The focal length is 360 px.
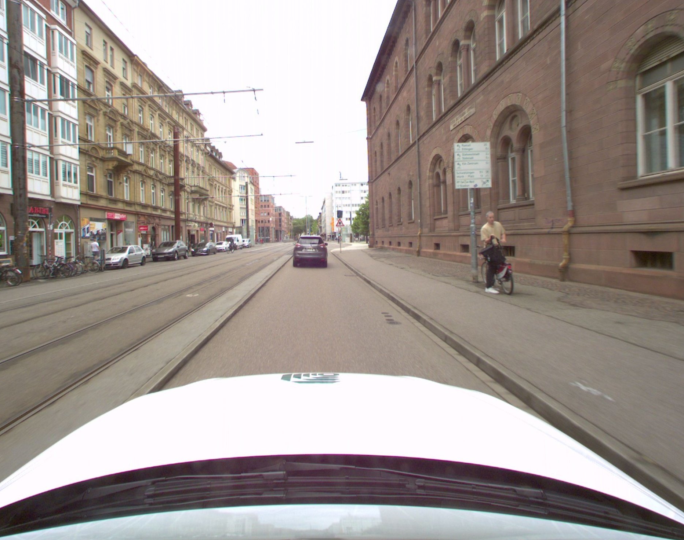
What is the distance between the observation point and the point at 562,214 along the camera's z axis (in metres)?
10.4

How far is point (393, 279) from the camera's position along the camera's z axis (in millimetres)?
11753

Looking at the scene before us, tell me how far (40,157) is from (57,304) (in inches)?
701

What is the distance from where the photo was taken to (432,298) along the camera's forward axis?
317 inches

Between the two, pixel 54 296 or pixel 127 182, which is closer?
pixel 54 296

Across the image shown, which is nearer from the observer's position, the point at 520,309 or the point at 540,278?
the point at 520,309

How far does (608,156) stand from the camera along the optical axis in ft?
28.6

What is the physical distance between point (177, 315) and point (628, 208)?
9694mm

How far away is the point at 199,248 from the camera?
36.3m

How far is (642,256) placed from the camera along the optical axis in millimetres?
8328

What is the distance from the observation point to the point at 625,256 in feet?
27.7

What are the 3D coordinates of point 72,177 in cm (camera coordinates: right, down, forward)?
(-1817, -612, 2170)

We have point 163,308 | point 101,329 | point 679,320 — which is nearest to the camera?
point 101,329

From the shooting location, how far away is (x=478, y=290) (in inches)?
339

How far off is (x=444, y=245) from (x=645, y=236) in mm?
10925

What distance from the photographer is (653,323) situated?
5.39m

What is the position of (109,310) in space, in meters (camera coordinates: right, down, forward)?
(-4.63, 0.79, 6.69)

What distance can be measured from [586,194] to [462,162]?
3008 mm

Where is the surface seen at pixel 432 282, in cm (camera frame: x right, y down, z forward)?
(246, 30, 1037)

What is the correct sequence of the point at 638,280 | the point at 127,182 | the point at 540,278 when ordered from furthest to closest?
the point at 127,182 → the point at 540,278 → the point at 638,280

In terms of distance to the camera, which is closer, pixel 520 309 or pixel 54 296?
pixel 520 309

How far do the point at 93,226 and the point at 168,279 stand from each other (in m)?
18.6

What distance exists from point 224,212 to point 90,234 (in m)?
41.3
